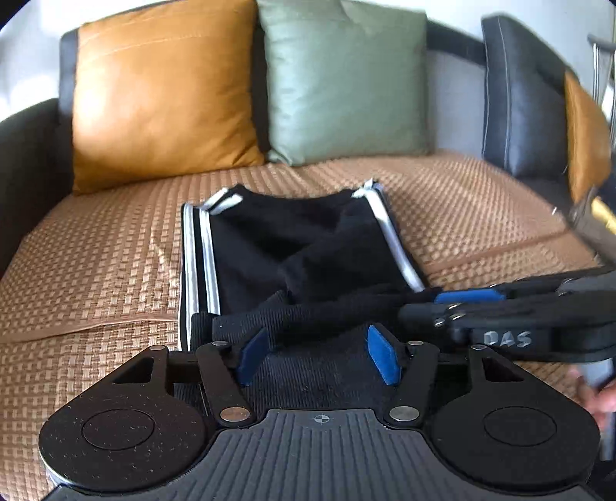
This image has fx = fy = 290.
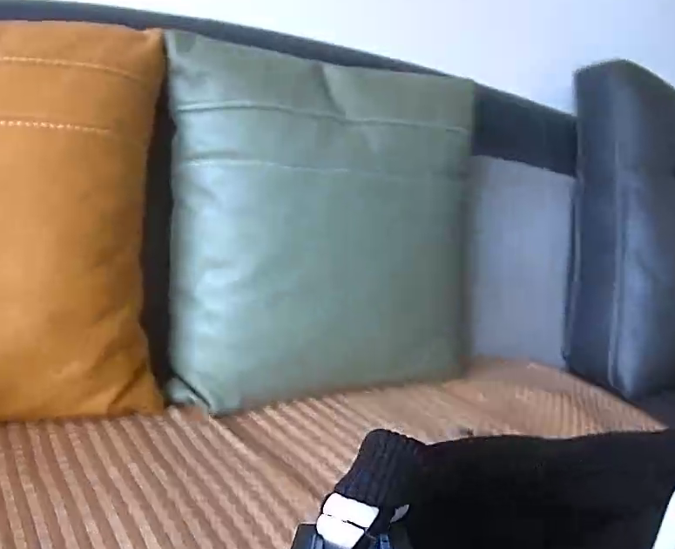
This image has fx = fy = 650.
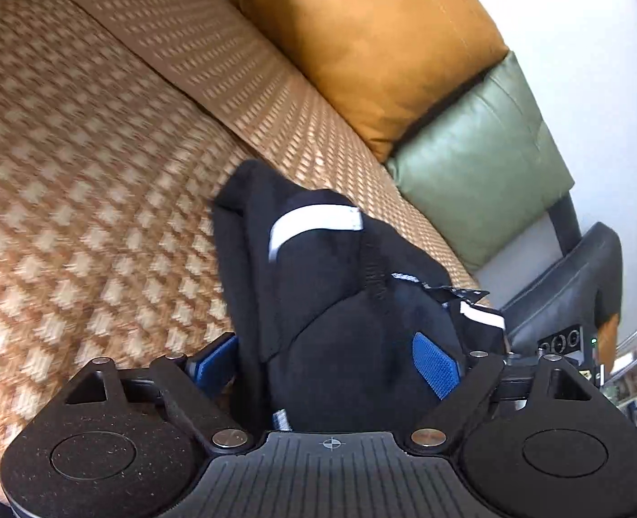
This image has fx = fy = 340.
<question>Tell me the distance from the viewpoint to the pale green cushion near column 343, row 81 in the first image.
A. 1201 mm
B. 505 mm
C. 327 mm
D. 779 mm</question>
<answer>B</answer>
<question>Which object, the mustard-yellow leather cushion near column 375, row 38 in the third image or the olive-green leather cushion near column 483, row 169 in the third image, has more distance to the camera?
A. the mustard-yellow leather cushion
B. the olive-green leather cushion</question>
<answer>B</answer>
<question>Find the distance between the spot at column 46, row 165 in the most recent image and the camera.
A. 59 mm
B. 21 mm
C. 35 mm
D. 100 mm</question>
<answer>D</answer>
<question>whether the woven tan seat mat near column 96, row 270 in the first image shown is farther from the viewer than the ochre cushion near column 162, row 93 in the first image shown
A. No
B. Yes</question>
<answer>A</answer>
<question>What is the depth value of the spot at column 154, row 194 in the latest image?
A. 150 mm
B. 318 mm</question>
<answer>A</answer>
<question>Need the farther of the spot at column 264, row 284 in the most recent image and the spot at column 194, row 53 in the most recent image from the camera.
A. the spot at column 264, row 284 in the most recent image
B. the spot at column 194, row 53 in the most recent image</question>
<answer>B</answer>
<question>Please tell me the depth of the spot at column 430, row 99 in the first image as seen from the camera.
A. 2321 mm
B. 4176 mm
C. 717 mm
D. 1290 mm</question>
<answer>C</answer>
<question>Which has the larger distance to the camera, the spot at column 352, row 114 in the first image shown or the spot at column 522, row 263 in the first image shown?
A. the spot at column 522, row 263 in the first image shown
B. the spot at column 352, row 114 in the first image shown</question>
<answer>B</answer>
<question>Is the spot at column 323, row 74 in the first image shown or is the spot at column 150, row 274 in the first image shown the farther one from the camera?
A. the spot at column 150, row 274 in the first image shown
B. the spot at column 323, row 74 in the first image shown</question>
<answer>B</answer>
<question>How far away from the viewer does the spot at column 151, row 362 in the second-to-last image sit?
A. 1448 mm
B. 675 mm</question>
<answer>B</answer>
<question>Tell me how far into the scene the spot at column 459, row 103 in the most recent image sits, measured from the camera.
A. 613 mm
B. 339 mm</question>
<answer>A</answer>
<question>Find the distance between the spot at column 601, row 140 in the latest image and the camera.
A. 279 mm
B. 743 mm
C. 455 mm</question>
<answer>B</answer>
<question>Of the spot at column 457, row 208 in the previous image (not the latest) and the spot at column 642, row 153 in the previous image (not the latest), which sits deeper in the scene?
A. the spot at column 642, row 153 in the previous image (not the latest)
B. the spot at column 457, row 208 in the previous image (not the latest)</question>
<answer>A</answer>
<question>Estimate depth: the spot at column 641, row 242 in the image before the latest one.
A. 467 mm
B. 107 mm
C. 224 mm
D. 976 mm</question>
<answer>D</answer>
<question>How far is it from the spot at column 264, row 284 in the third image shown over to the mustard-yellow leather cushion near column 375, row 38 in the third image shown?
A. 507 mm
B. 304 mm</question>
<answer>A</answer>
